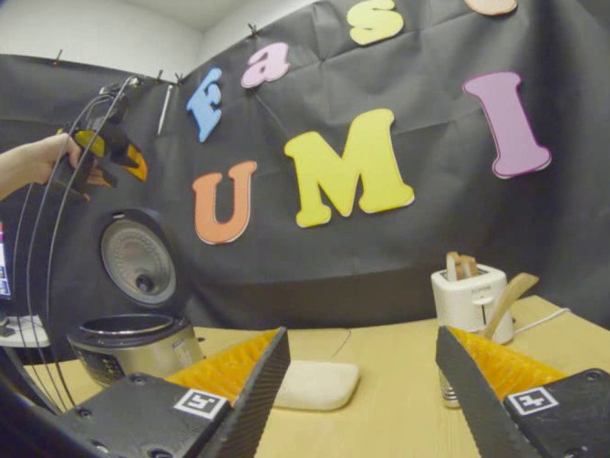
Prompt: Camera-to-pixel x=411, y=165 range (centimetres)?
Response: 71.3 centimeters

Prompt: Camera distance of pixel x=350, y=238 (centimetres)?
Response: 80.9 centimeters

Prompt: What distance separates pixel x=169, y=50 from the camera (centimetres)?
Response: 179.2 centimeters

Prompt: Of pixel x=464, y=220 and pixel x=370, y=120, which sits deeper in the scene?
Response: pixel x=370, y=120

